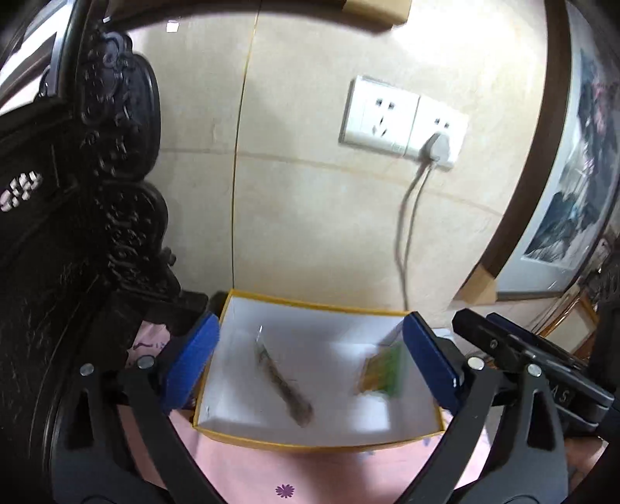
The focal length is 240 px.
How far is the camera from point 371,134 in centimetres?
26.7

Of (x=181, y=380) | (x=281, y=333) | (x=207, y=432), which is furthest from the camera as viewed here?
(x=281, y=333)

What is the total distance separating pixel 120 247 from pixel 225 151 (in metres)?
0.200

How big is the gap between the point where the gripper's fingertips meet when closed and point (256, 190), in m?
0.224

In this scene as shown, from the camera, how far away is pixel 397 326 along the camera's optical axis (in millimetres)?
412

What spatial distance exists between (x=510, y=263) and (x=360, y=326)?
347mm

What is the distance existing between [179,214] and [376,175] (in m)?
0.295

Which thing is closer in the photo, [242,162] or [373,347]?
[242,162]

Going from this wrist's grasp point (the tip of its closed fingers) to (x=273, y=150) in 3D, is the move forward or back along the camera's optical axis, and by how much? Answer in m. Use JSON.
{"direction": "forward", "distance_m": 0.150}

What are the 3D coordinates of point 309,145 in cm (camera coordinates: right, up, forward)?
(0.0, 12.6, 27.8)

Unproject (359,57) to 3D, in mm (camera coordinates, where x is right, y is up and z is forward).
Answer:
(59, 223, 211)

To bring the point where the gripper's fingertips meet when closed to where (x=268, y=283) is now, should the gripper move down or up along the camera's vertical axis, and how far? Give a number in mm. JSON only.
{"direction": "down", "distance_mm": 29}

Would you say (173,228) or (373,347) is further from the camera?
(373,347)

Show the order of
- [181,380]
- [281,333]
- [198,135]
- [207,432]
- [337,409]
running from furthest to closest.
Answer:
[281,333] → [337,409] → [198,135] → [207,432] → [181,380]

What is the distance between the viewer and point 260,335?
420 mm

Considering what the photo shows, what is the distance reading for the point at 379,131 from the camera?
0.264m

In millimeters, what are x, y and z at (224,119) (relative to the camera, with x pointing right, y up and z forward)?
(-105, 157, 253)

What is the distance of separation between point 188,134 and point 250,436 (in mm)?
443

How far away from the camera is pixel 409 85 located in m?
0.230

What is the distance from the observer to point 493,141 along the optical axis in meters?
0.263

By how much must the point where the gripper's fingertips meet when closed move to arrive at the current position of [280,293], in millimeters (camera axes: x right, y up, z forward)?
(-52, -50, 295)

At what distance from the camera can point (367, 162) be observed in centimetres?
29.3

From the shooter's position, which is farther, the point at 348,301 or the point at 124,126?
the point at 348,301

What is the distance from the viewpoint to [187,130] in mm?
255

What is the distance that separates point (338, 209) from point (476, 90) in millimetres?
283

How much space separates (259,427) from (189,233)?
1.079 ft

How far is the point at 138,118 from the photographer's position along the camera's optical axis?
0.548 feet
